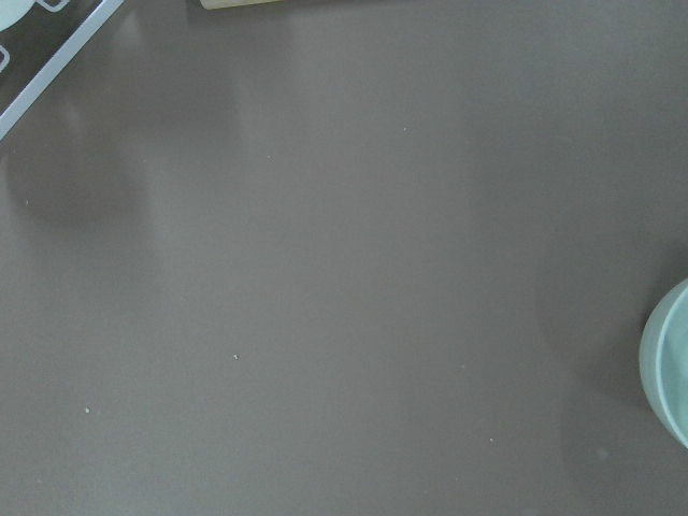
The real-world distance between pixel (549, 354) and pixel (94, 372) is approximately 32.3 cm.
Measured point to point, pixel (169, 200) and pixel (132, 181) are 3.0 cm apart.
Seen from the camera, pixel (153, 272) lies at a depth of 35.8 cm.
Pixel (94, 372) is at a depth of 35.4 cm.
The camera sees pixel (123, 195) at a depth of 36.1 cm.
The camera sees pixel (549, 354) at a depth of 35.4 cm.
The camera is separated from pixel (169, 200) by 36.1 cm.
